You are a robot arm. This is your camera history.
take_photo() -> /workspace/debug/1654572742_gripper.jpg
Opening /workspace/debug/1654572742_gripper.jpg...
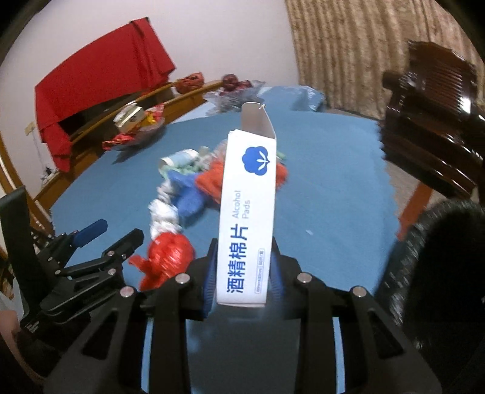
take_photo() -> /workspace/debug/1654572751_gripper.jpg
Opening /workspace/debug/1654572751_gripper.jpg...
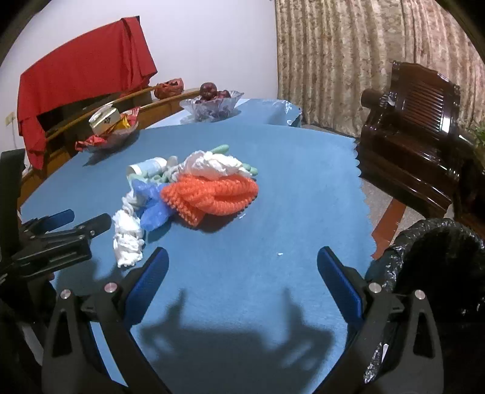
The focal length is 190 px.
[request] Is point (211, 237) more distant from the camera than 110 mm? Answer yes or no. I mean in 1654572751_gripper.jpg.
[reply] Yes
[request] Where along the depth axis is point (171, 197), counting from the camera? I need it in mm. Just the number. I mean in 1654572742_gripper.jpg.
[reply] 262
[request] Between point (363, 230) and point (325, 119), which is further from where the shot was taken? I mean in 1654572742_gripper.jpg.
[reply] point (325, 119)
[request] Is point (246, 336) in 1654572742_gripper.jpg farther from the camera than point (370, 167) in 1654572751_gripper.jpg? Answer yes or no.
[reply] No
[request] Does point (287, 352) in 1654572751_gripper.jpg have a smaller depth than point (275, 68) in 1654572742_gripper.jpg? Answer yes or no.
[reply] Yes
